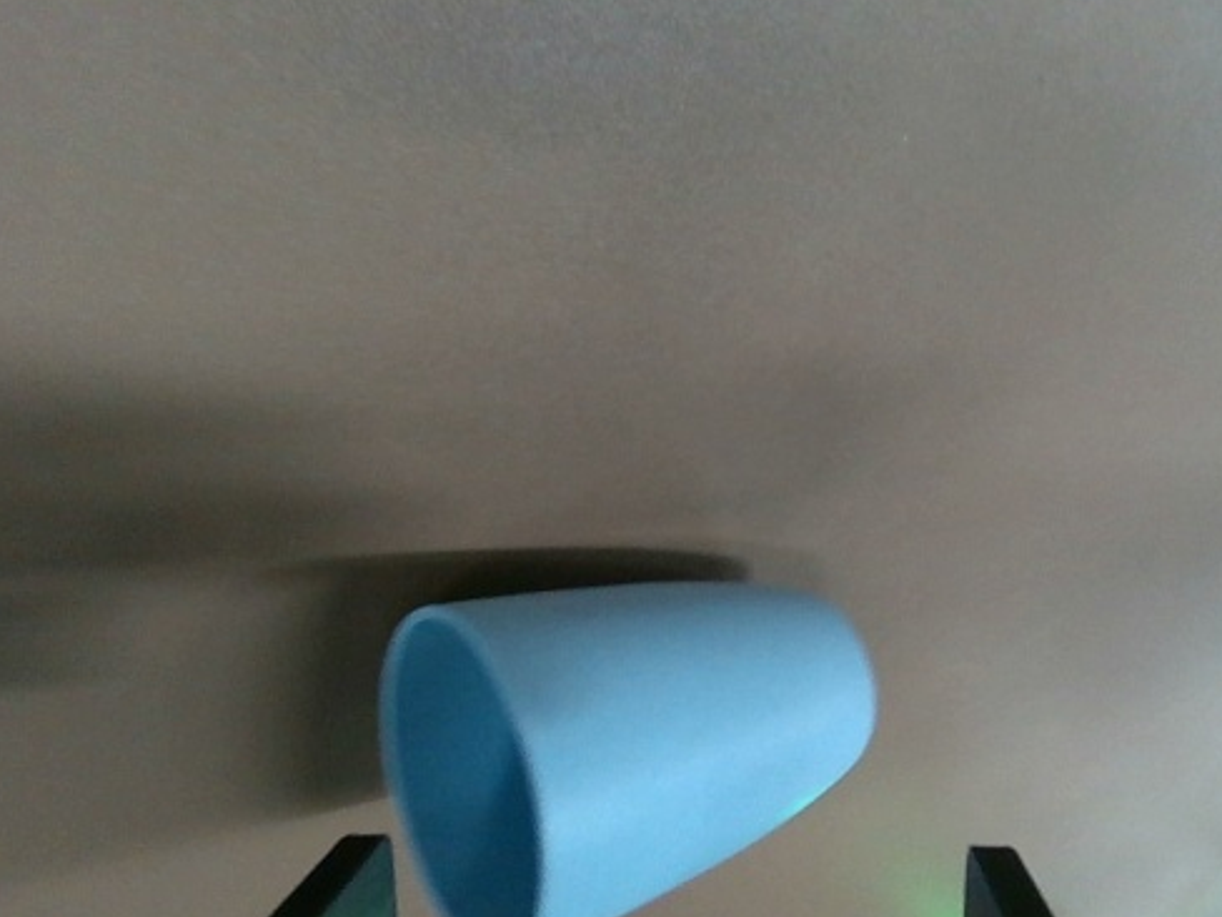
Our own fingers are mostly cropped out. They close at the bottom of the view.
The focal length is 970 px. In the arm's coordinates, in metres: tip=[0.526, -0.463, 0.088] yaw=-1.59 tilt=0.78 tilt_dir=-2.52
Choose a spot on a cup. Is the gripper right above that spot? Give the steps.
Cup: pixel (592, 745)
Where the gripper would land: (636, 826)
Gap right in the image ≈ -0.002 m
Gap up in the image ≈ 0.016 m
Image right, in the arm's axes = (cos(yaw), sin(yaw)) = (cos(-1.59), sin(-1.59)) = (-0.019, -1.000)
Image up, in the arm's axes = (-sin(yaw), cos(yaw)) = (1.000, -0.019)
Move = gap right × image right + gap up × image up = -0.002 × (-0.019, -1.000) + 0.016 × (1.000, -0.019) = (0.016, 0.002) m
Target = tip + move = (0.526, -0.463) + (0.016, 0.002) = (0.542, -0.461) m
Length of the move = √(0.016² + 0.002²) = 0.016 m
Lined up (within 0.02 m)? 0.016 < 0.02, so yes
